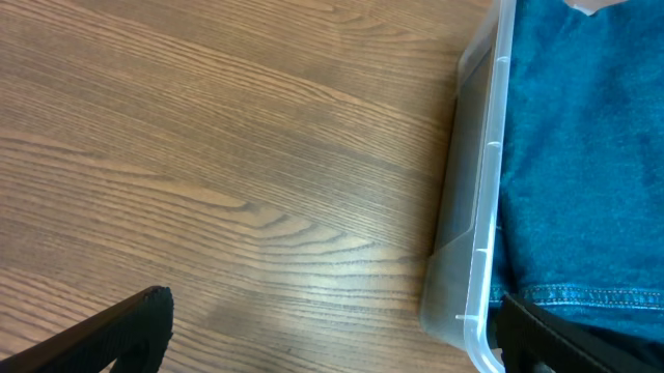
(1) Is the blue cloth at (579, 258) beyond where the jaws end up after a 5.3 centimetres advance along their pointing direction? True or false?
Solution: True.
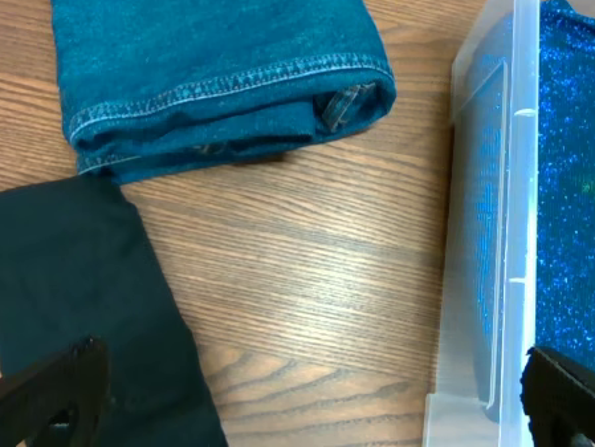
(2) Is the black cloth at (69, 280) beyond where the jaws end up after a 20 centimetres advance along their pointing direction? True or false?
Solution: False.
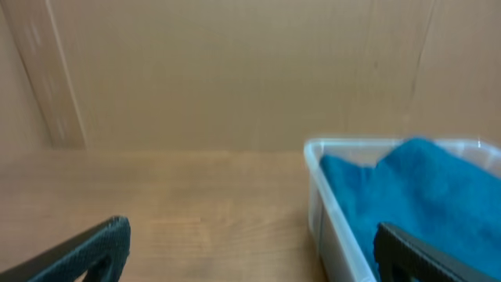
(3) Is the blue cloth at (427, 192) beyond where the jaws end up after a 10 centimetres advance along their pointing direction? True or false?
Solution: True.
